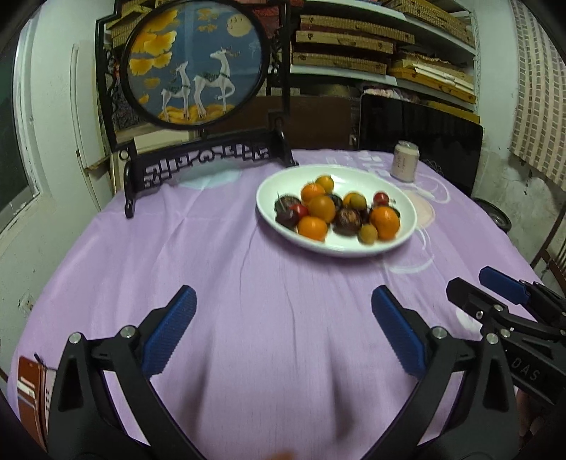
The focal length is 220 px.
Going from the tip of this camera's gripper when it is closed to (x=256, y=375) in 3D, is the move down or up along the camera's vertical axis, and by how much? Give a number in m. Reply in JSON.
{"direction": "down", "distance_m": 0.093}

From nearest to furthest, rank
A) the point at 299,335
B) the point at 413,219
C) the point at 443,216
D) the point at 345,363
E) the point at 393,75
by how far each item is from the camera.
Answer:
the point at 345,363 < the point at 299,335 < the point at 413,219 < the point at 443,216 < the point at 393,75

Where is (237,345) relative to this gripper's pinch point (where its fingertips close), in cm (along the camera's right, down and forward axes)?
(-4.2, 7.6, 4.3)

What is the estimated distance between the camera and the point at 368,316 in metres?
0.198

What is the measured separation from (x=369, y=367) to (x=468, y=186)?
161.2cm

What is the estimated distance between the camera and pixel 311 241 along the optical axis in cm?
24.1

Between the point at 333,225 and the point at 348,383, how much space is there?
0.216 m

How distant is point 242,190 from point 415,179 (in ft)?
1.391

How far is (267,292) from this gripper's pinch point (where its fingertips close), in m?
0.104

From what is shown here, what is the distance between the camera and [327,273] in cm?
24.8

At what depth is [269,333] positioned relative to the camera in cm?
18.6

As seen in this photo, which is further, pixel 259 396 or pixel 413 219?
pixel 413 219

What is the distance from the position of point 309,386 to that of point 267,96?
1.189 m

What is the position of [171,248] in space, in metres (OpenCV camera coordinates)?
(-0.156, 0.034, 0.274)

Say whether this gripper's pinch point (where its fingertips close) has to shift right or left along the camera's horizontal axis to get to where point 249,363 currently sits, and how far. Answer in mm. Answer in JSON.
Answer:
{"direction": "left", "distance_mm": 29}

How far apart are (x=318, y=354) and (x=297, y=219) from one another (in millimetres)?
164

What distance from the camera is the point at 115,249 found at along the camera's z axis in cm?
27.0

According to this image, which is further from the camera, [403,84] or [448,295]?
[403,84]

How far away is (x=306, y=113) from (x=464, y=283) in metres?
1.127

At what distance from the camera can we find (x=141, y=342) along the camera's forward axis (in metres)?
0.061

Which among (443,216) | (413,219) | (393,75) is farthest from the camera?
(393,75)

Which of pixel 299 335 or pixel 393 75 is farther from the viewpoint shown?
pixel 393 75

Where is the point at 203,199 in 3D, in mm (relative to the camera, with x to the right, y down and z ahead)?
(-151, -49, 395)

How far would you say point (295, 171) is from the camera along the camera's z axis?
413mm

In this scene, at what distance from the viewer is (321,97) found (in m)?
0.992

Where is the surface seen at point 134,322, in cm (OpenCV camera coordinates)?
(-16.2, 10.7, 17.8)

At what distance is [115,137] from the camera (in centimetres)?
31.2
